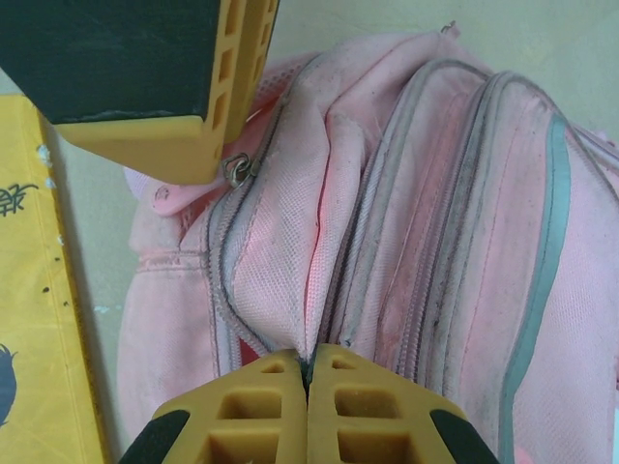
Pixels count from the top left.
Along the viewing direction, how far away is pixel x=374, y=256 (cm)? roughly 12.0cm
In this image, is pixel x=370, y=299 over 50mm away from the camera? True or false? true
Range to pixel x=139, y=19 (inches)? roughly 2.8in
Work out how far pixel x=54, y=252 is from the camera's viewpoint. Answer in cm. roughly 19.1cm
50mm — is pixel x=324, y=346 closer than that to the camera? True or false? false
